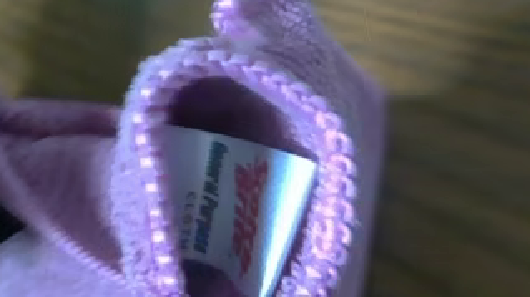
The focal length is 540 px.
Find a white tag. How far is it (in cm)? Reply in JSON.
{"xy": [240, 181], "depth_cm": 8.8}
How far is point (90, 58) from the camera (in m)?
0.238
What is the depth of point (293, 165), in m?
0.086
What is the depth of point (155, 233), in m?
0.080
